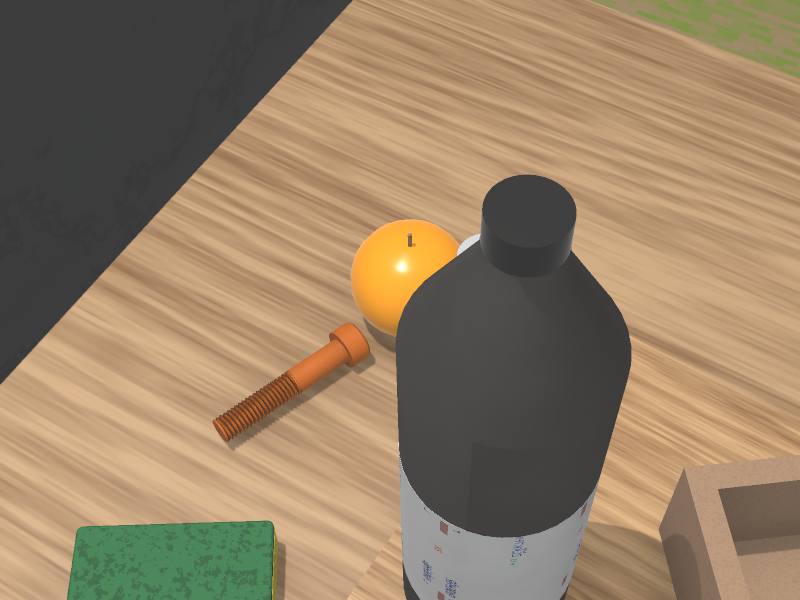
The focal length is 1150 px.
[request] Does the spot at pixel (507, 546) lie beyond 700 mm of the camera? True or false?
[reply] False.
[request] Give me the depth of the bottle near (506, 404). (in millimetres) Leave out the unit.
[reply] 398
[request] Report the depth value at the bolt near (296, 380). (in millimetres) Leave out the unit.
[reply] 675
[request] Who is nearer to the camera, the spot at pixel (462, 216) or the spot at pixel (80, 587)?
[reply] spot at pixel (80, 587)
[request] Between the bolt near (296, 380) and the bottle near (506, 404), how far is it (millimetres)? Leave out the unit.
[reply] 293
[request] Find which of the spot at pixel (412, 589) and the spot at pixel (281, 134) lies farther from the camera.
[reply] spot at pixel (281, 134)
